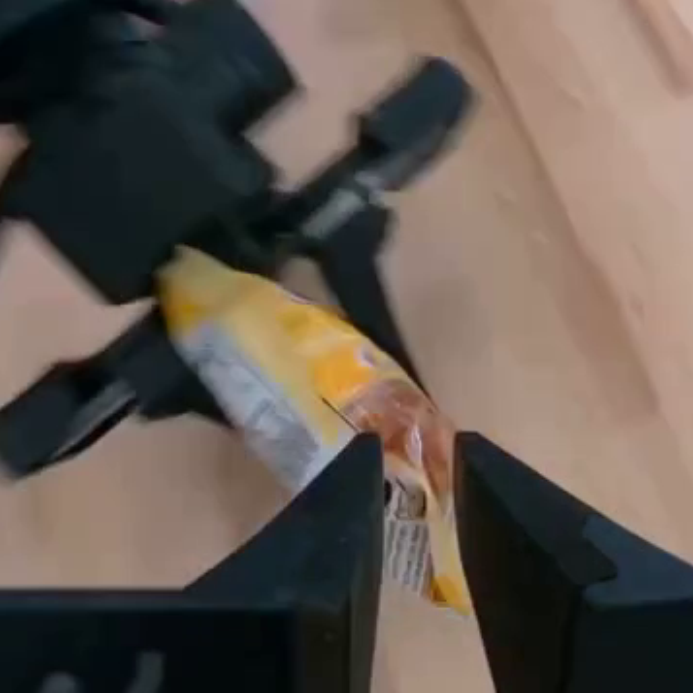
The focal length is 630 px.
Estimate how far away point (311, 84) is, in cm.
33.1
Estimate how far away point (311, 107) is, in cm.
32.6
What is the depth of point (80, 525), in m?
0.275
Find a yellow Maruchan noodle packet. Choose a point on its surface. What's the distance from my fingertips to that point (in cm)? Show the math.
Where the fingertips would meet: pixel (424, 456), depth ≈ 10.9 cm
Yellow Maruchan noodle packet: pixel (305, 385), depth ≈ 15.1 cm
Ahead = object depth - fingertip depth = 15.1 - 10.9 = 4.2 cm
Right of the fingertips ≈ -2.4 cm
Down from the fingertips ≈ -1.0 cm
Total distance = sqrt(ahead^2 + right^2 + down^2) = sqrt(4.2^2 + (-2.4)^2 + (-1.0)^2) = 4.9 cm
